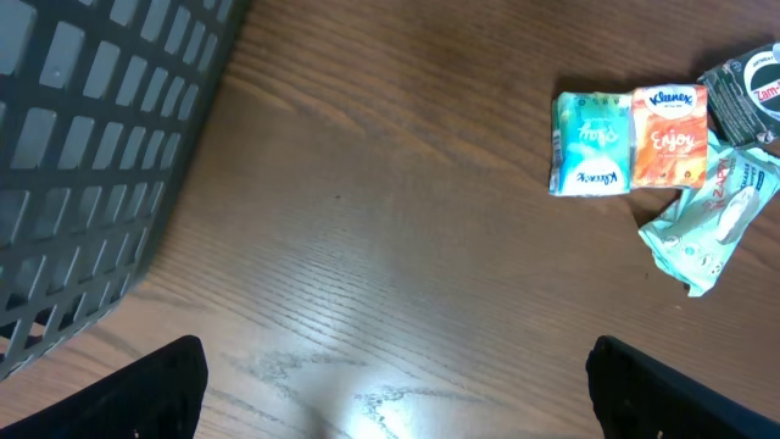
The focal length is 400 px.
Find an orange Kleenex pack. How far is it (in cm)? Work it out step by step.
Location: (667, 105)
Endpoints: (669, 85), (669, 185)
Size in pixels = 185 − 85 = 100 px
Actual size ≈ 7.2 cm
Depth = focal length × actual size / size in pixels = 400 × 7.2 / 100 = 28.8 cm
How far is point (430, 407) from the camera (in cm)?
33.9
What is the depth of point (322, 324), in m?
0.336
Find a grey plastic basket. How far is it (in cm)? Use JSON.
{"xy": [112, 65], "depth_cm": 18.4}
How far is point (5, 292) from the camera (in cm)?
17.6
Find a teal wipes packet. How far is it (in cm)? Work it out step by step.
Location: (695, 233)
Endpoints: (667, 272), (750, 147)
Size in pixels = √((750 − 667)² + (272 − 147)²) = 150 px
Actual size ≈ 10.8 cm
Depth = focal length × actual size / size in pixels = 400 × 10.8 / 150 = 28.8 cm
